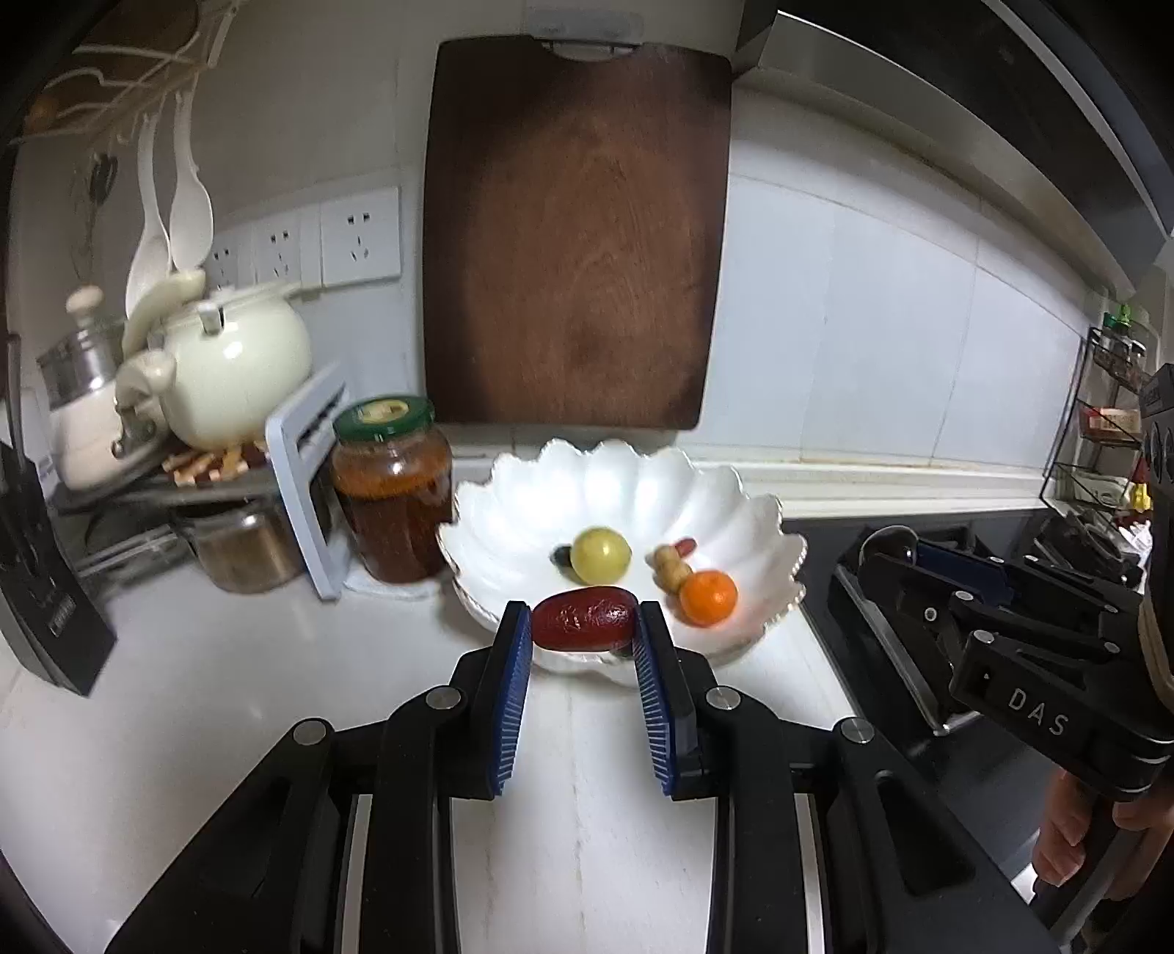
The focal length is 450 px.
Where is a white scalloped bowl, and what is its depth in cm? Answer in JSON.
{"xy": [503, 534], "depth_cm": 39.3}
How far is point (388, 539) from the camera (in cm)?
33.5
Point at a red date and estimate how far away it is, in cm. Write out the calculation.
Location: (593, 617)
Edge pixels: (584, 588), (584, 652)
Size in the image = 652 - 588 = 64 px
Real size: about 1.8 cm
Distance = focal length * real size / size in the image = 450 * 1.8 / 64 = 12.7 cm
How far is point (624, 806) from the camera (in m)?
0.218
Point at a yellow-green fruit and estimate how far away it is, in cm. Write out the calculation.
Location: (601, 555)
Edge pixels: (571, 556), (630, 556)
Size in the image = 630 - 571 = 59 px
Real size: about 4.7 cm
Distance = focal length * real size / size in the image = 450 * 4.7 / 59 = 35.8 cm
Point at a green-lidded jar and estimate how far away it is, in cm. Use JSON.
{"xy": [389, 459], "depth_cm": 31.1}
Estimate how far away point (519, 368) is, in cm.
40.3
